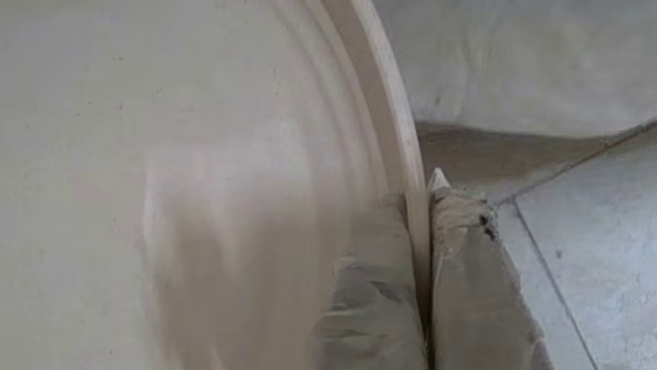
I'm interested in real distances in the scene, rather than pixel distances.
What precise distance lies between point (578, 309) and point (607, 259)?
0.175ft

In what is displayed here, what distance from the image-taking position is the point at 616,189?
64.6 cm

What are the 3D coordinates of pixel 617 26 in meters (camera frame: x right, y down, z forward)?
(0.110, -0.060, 0.273)

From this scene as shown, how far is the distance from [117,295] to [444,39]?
0.555 ft

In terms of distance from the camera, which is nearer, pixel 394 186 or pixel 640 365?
pixel 394 186

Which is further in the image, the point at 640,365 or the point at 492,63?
the point at 640,365

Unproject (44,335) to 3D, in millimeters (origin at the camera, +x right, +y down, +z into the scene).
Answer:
(-73, 39, 185)

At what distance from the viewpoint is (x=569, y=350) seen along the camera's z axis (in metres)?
0.65

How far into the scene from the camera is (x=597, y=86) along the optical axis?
34.4 cm

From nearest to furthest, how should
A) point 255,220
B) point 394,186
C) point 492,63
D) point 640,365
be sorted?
point 394,186 → point 255,220 → point 492,63 → point 640,365

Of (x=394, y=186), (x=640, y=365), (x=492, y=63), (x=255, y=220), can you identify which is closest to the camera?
(x=394, y=186)

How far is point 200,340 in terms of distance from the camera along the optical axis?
172 millimetres

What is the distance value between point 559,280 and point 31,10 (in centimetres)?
57.7

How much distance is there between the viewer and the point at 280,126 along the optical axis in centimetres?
16.1

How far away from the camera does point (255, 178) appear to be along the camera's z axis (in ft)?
0.54

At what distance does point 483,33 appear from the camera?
11.08 inches

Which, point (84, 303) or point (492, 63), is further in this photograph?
point (492, 63)

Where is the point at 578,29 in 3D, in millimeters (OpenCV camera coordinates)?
(97, -60, 279)

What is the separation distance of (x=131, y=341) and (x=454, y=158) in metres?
0.56

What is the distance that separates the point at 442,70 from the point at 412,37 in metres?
0.04

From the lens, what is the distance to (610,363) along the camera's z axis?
63.7 centimetres

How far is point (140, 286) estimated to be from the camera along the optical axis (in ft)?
0.59

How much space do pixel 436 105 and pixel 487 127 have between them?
6.4 cm
